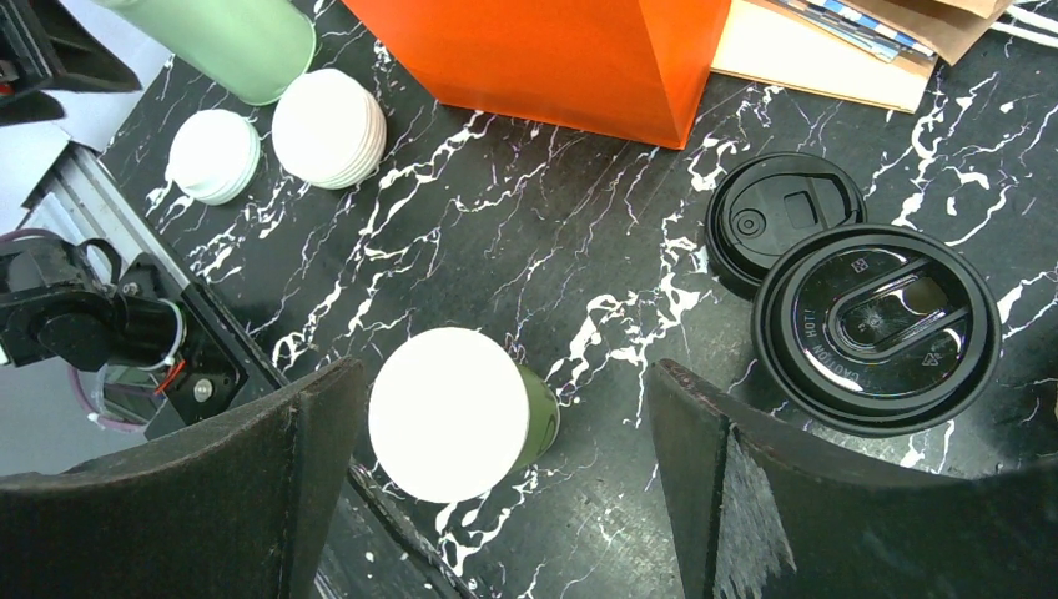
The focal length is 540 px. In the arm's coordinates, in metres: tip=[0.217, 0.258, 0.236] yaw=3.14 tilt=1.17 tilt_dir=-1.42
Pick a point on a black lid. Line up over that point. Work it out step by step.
Black lid: pixel (787, 196)
Going straight down, the gripper lands at: (635, 416)
Gap right in the image ≈ 0.103 m
Gap up in the image ≈ 0.118 m
Image right, in the arm's axes = (cos(yaw), sin(yaw)) = (cos(3.14), sin(3.14)) = (-1.000, 0.002)
Image up, in the arm's axes = (-sin(yaw), cos(yaw)) = (-0.002, -1.000)
Move = gap right × image right + gap up × image up = 0.103 × (-1.000, 0.002) + 0.118 × (-0.002, -1.000) = (-0.103, -0.118) m
Goal = tip + move = (0.217, 0.258) + (-0.103, -0.118) = (0.114, 0.140) m
Length of the move = √((-0.103)² + (-0.118)²) = 0.157 m
Lined up before the move (within 0.02 m)? 0.157 ≥ 0.02, so no
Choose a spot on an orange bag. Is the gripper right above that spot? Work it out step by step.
Orange bag: pixel (593, 65)
Going straight down, the gripper lands at: (635, 416)
Gap right in the image ≈ 0.007 m, after correcting for the viewing angle (in raw pixels, the point is left of the landing spot)
Gap up in the image ≈ 0.184 m
Image right, in the arm's axes = (cos(yaw), sin(yaw)) = (cos(3.14), sin(3.14)) = (-1.000, 0.002)
Image up, in the arm's axes = (-sin(yaw), cos(yaw)) = (-0.002, -1.000)
Move = gap right × image right + gap up × image up = 0.007 × (-1.000, 0.002) + 0.184 × (-0.002, -1.000) = (-0.007, -0.184) m
Goal = tip + move = (0.217, 0.258) + (-0.007, -0.184) = (0.210, 0.074) m
Length of the move = √((-0.007)² + (-0.184)²) = 0.184 m
Lined up (within 0.02 m)? 0.184 ≥ 0.02, so no
